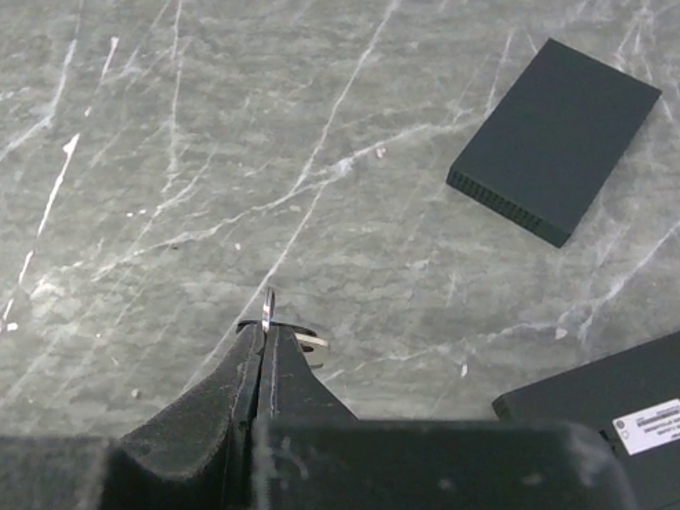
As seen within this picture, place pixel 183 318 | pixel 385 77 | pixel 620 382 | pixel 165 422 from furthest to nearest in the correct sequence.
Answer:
pixel 385 77 → pixel 183 318 → pixel 620 382 → pixel 165 422

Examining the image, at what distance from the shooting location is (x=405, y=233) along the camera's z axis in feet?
1.517

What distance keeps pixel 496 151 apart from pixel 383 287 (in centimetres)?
13.7

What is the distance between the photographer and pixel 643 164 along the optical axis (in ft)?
1.620

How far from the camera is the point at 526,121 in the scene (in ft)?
1.575

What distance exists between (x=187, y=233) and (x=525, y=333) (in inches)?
10.28

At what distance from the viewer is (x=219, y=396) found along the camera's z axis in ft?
0.310

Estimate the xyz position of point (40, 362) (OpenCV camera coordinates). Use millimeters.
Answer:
(-216, 77, 412)

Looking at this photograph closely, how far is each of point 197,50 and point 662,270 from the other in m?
0.427

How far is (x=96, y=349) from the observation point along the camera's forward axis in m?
0.417

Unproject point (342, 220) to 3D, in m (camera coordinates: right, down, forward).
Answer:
(0.001, -0.027, 0.466)

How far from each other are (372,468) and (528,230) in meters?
0.454

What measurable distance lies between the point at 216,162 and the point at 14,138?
182mm

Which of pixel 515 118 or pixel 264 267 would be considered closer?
pixel 264 267

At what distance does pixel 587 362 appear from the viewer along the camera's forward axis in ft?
1.384

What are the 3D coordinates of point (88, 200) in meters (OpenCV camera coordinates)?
(-0.205, -0.045, 0.471)

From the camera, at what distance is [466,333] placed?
428 mm

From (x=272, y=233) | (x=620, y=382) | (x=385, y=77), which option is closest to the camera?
(x=620, y=382)

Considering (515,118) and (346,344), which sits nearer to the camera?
(346,344)

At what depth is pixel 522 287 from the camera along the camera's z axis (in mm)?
444

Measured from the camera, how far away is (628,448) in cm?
37.3

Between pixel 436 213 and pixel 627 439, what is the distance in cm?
20.0
